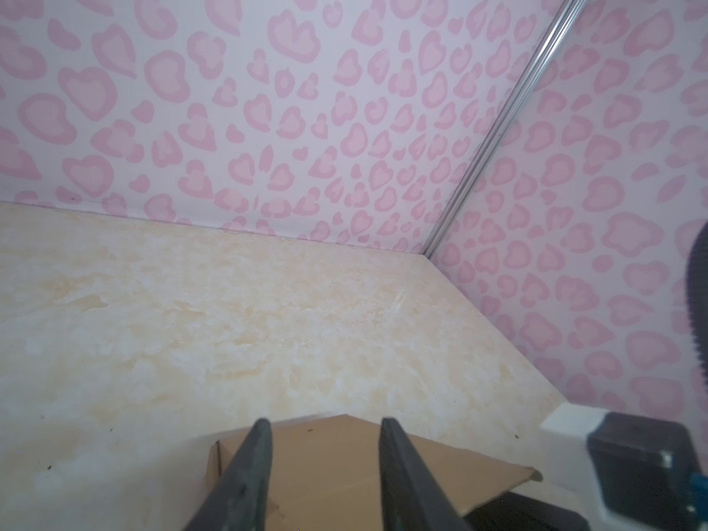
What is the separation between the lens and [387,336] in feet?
1.91

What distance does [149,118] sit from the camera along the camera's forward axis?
1.606 feet

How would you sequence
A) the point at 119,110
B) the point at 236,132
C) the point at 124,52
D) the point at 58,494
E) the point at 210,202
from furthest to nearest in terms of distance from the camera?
the point at 210,202, the point at 236,132, the point at 119,110, the point at 124,52, the point at 58,494

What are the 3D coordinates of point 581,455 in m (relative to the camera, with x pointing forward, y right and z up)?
(0.141, 0.098, -0.078)

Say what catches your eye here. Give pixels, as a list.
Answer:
- box (325, 469)

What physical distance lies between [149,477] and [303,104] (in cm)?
61.1

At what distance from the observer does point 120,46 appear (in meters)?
0.43

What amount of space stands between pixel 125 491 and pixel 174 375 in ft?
0.38

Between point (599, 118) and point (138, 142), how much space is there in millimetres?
955

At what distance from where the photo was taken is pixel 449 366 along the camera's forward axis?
592 mm

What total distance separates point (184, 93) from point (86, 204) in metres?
0.27

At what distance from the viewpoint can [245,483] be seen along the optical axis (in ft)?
0.21

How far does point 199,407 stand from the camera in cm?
32.6

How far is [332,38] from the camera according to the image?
1.865 ft

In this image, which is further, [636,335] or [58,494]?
[636,335]

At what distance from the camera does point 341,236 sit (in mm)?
841

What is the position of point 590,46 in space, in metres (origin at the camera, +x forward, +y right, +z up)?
(0.734, 0.531, 0.466)

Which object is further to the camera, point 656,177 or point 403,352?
point 656,177
